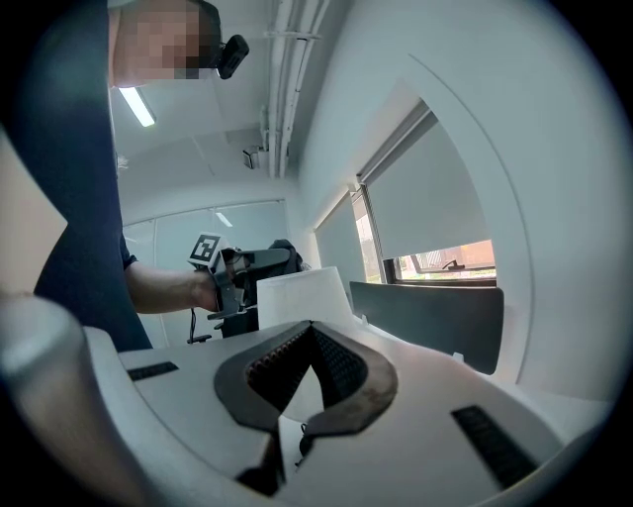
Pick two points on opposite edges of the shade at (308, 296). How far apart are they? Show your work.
Physical size ≈ 10.2 cm
Endpoints: (257, 299), (345, 295)
Size in pixels = √((345 - 257)² + (299 - 295)²) = 88 px
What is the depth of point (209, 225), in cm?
229.9
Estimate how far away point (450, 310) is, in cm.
32.7
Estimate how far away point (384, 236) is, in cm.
96.8
